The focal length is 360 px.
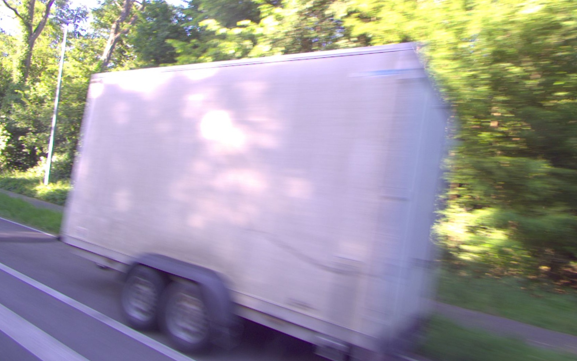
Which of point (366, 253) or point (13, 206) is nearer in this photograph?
point (366, 253)

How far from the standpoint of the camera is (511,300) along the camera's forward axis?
23.2 ft

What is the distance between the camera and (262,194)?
3405 mm

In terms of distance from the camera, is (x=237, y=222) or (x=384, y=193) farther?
(x=237, y=222)

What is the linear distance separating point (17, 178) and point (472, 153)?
2448 centimetres

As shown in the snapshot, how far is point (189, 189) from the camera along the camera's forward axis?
3938 millimetres

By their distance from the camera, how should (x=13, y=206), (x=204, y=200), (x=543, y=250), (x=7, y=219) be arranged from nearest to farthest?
(x=204, y=200)
(x=543, y=250)
(x=7, y=219)
(x=13, y=206)

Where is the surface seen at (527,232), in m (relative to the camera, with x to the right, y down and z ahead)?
(5.80, 1.20, 8.38)

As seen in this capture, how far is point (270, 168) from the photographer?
341cm

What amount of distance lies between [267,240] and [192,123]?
1.63m

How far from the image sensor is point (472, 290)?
780 centimetres

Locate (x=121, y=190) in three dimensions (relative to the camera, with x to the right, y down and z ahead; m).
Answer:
(-2.05, 0.13, 4.62)

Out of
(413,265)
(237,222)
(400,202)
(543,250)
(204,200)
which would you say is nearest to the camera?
(400,202)

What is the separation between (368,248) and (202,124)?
7.45 feet

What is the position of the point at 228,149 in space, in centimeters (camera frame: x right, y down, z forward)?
(-61, -30, 377)

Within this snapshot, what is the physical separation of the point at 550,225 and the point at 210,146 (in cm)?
772

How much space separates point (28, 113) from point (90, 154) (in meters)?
23.0

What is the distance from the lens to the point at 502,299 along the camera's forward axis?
733 cm

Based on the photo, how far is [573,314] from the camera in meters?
6.43

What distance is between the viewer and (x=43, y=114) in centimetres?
2415

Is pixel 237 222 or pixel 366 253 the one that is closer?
pixel 366 253

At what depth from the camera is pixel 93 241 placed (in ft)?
15.6

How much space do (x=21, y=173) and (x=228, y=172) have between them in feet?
83.5
